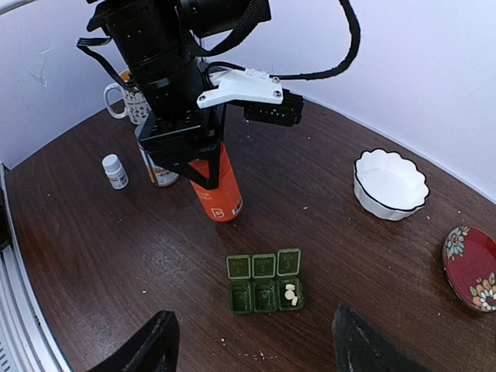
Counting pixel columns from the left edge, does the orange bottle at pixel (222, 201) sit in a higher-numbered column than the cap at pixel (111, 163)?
Yes
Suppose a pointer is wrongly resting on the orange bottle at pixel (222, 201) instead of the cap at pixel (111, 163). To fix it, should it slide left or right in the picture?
Left
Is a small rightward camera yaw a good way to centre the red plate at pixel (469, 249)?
Yes
